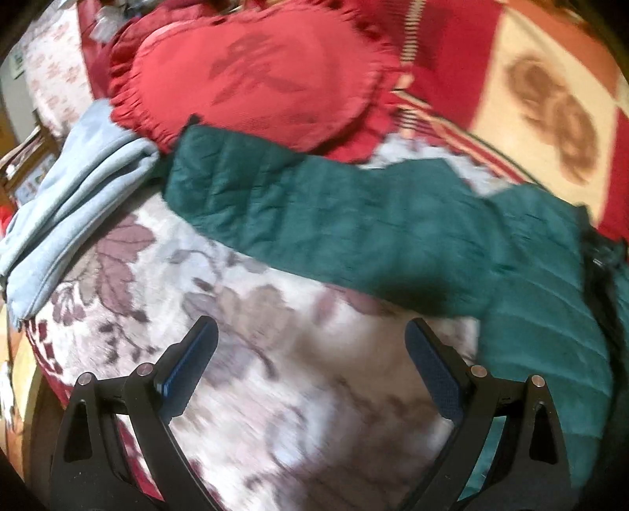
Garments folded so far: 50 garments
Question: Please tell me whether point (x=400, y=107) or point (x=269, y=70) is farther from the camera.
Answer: Point (x=400, y=107).

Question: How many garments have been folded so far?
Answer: 50 garments

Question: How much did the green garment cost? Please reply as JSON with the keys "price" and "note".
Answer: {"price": null, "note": "The photo can't show what the garment cost."}

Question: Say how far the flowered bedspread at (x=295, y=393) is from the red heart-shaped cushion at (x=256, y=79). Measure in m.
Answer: 0.335 m.

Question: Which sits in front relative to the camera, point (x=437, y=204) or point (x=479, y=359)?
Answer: Point (x=479, y=359).

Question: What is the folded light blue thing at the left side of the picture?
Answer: A folded piece of fabric, perhaps jeans

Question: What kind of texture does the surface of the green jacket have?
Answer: Quilted, with stitched lines

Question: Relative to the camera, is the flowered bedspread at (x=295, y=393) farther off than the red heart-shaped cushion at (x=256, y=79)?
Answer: No.

